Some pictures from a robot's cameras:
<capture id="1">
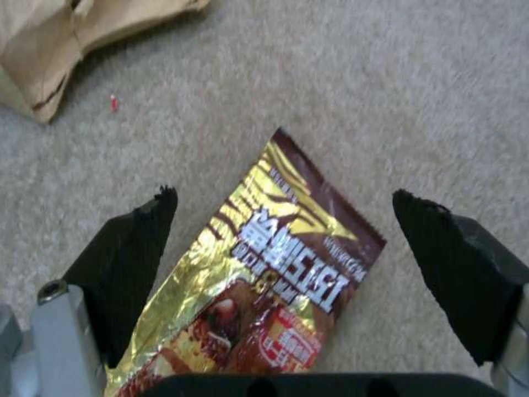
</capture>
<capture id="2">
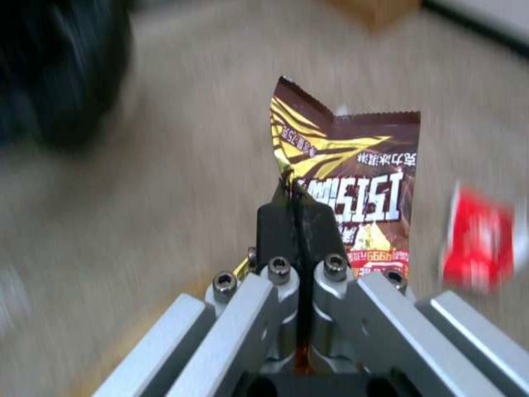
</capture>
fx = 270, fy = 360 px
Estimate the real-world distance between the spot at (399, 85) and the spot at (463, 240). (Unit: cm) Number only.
39.0
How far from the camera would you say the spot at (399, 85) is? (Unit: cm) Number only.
68.9
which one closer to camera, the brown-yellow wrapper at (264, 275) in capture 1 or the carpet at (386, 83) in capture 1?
brown-yellow wrapper
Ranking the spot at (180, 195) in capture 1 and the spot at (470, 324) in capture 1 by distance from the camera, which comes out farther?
spot at (180, 195) in capture 1
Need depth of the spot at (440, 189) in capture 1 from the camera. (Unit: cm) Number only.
17.8
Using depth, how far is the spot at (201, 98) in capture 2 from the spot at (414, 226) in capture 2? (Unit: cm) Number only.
45.8
